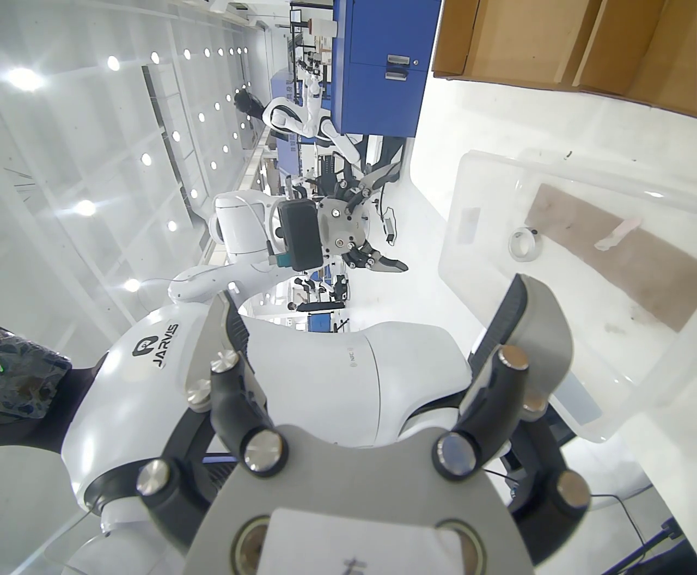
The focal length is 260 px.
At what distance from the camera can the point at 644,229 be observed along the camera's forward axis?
0.785ft

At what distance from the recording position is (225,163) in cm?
649.9

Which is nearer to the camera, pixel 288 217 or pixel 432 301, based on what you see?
pixel 288 217

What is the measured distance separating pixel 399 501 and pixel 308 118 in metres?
2.188

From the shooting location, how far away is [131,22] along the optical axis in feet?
12.057

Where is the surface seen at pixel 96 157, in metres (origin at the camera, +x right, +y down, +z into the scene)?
(-3.781, -1.692, 3.390)

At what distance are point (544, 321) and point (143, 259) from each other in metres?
5.588

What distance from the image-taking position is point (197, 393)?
7.8 cm

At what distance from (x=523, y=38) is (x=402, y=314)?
7.489 feet

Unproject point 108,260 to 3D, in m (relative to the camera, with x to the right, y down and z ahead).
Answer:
(-3.749, -0.238, 3.631)

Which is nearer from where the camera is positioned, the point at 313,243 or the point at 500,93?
the point at 313,243

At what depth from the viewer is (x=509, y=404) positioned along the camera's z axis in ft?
0.225

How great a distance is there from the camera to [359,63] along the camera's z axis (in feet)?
3.716

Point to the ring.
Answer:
[524, 243]

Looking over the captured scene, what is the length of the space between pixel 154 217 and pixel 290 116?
160.70 inches

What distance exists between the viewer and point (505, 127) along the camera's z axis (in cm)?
40.3

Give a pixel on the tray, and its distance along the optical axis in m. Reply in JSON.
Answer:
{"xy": [478, 178], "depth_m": 0.373}

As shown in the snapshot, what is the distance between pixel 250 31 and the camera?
20.459 ft

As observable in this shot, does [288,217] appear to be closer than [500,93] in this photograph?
Yes
